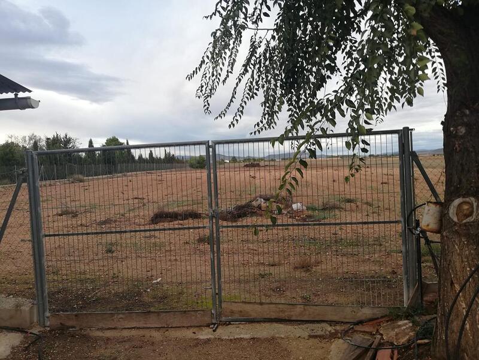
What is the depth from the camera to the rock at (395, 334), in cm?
401.6
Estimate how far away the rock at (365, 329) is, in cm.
438.7
